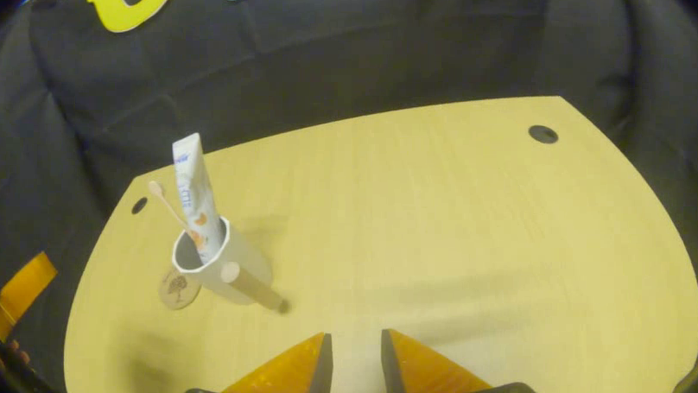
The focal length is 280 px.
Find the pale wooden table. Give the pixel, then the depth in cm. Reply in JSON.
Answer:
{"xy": [455, 234], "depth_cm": 30.7}

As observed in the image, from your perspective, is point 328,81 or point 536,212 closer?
point 536,212

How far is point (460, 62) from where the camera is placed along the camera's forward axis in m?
0.495

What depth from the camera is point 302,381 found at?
89mm

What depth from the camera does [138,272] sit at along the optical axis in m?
0.373

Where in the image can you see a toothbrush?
(159, 193)

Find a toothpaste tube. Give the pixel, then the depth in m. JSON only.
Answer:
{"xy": [196, 186], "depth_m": 0.223}

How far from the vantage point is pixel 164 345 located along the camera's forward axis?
0.873 ft

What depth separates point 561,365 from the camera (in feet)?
0.526

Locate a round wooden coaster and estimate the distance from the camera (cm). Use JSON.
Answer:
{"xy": [178, 289], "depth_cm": 32.5}

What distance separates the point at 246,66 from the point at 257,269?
1.666 ft

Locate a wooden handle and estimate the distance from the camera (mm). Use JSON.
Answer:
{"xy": [255, 288], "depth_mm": 226}

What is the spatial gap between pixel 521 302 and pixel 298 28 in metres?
0.617

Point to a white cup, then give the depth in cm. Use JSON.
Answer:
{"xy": [226, 253], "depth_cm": 24.1}

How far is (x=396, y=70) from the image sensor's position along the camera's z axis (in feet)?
1.741

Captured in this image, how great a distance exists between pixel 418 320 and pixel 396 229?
129mm

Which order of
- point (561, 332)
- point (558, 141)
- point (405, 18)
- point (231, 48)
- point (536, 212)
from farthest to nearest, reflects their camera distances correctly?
point (231, 48)
point (405, 18)
point (558, 141)
point (536, 212)
point (561, 332)

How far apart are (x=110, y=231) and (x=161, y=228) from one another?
24.5 centimetres

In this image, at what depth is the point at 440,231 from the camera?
316 mm

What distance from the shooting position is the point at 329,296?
0.945 feet

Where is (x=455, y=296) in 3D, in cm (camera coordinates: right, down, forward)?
(10.7, 10.9, 25.2)

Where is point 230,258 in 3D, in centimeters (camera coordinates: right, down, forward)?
(-11.2, 6.4, 24.5)

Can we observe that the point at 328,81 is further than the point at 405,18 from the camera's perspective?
Yes
